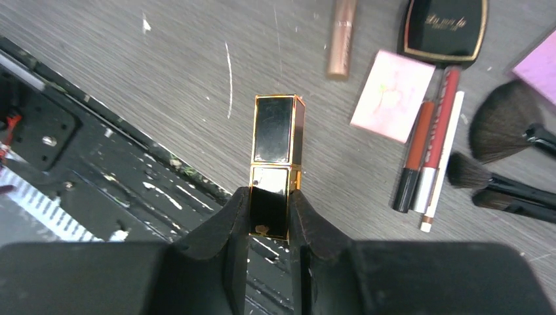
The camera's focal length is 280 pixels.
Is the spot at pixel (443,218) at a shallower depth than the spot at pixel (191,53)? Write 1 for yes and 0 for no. 1
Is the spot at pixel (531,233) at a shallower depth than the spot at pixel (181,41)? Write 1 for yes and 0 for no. 1
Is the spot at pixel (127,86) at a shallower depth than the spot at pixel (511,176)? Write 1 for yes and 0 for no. 0
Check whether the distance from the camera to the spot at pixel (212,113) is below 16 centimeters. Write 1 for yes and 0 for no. 0
